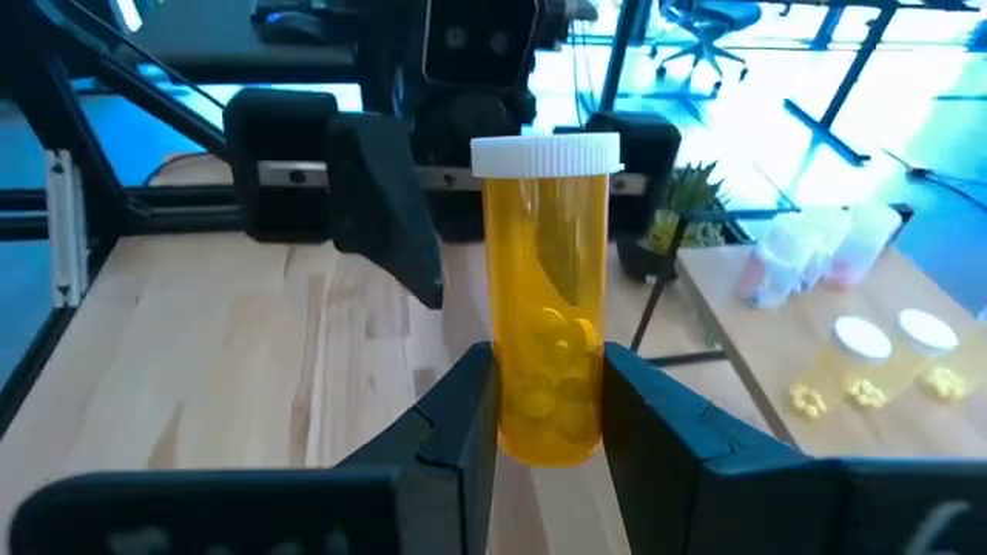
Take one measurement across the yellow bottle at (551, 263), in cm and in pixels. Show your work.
Physical size ~ 6.3 cm
Edges: (544, 136), (563, 465)
Size in pixels = sqrt((563 - 544)**2 + (465 - 136)**2) = 330 px
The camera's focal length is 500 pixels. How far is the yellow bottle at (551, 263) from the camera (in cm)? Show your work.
Depth = focal length * physical size / size in pixels = 500 * 6.3 / 330 = 9.5 cm
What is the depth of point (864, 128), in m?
2.912
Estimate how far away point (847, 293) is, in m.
0.371
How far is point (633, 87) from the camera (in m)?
3.177
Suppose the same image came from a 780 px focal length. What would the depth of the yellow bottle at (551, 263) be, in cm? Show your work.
Depth = focal length * physical size / size in pixels = 780 * 6.3 / 330 = 14.9 cm
